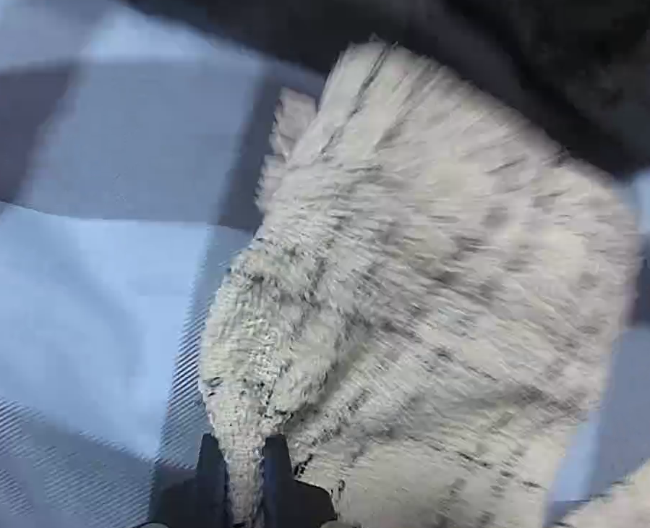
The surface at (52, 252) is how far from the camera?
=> 13.1 cm
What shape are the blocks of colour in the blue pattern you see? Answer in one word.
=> Rectangular
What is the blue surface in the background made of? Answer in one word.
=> Fabric
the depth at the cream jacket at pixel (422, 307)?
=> 14.9 cm
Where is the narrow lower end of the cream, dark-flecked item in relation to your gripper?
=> It is between the two dark jaws of your gripper.
